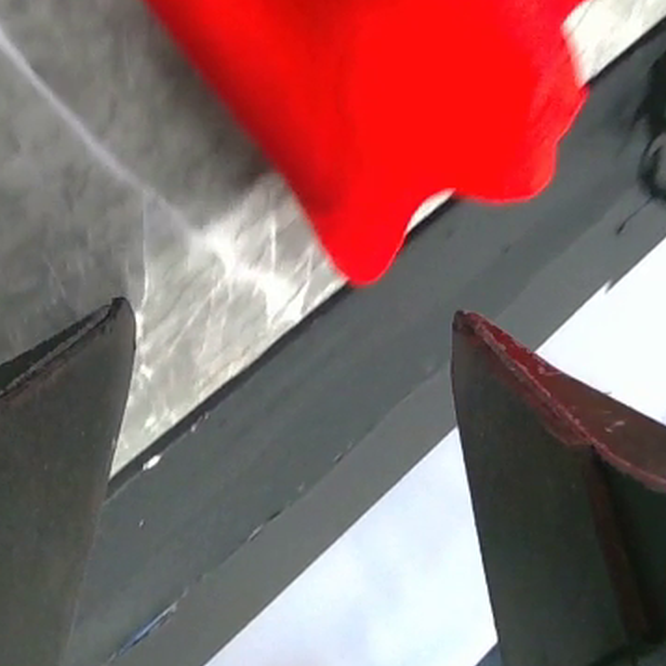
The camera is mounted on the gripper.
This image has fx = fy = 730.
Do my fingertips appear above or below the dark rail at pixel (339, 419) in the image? Above
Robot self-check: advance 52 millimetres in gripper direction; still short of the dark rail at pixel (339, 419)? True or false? False
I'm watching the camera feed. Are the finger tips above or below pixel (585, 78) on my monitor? Below
